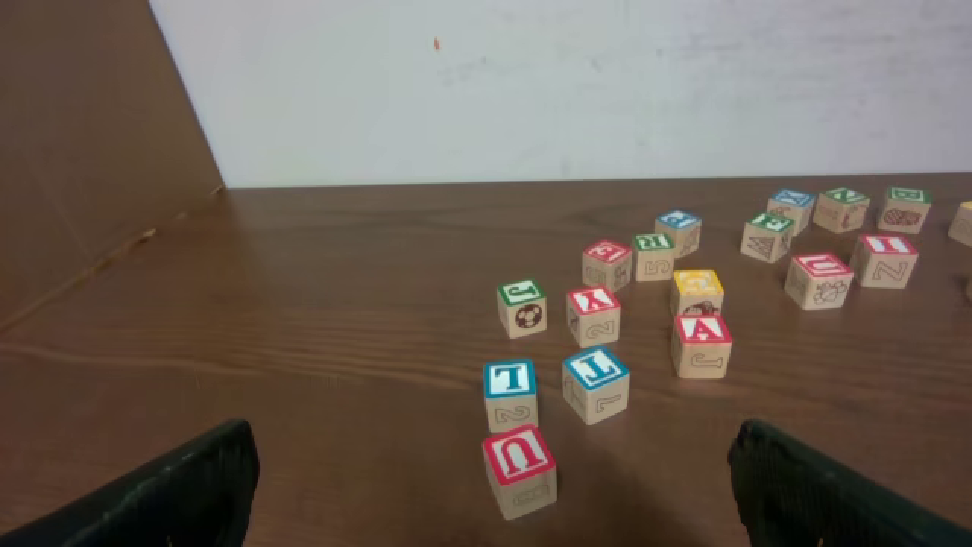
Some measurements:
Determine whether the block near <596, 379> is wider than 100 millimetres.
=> Nope
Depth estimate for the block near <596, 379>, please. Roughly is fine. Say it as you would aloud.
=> Two hundred eighty-seven millimetres
